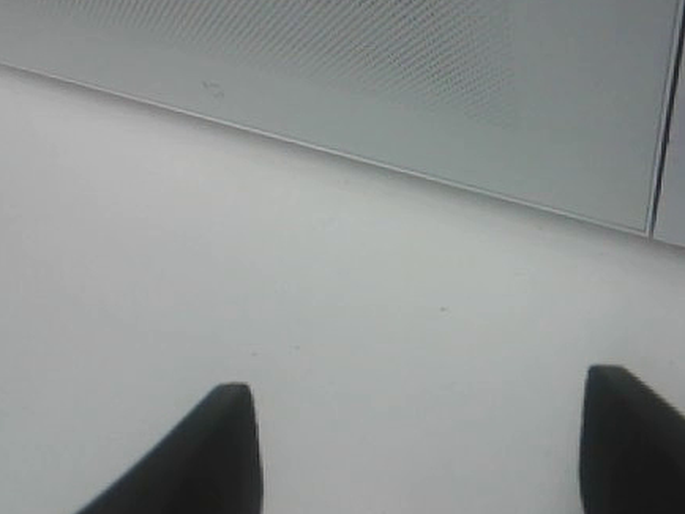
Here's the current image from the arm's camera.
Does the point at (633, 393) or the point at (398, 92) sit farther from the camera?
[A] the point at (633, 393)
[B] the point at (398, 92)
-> [B] the point at (398, 92)
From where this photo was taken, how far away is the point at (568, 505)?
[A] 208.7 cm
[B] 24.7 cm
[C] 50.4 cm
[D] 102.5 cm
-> [B] 24.7 cm
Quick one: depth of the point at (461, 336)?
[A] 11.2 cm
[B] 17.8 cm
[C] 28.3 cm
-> [C] 28.3 cm
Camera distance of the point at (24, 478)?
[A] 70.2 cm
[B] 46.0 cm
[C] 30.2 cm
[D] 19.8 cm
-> [C] 30.2 cm
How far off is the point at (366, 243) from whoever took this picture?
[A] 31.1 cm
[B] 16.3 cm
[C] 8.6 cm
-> [A] 31.1 cm
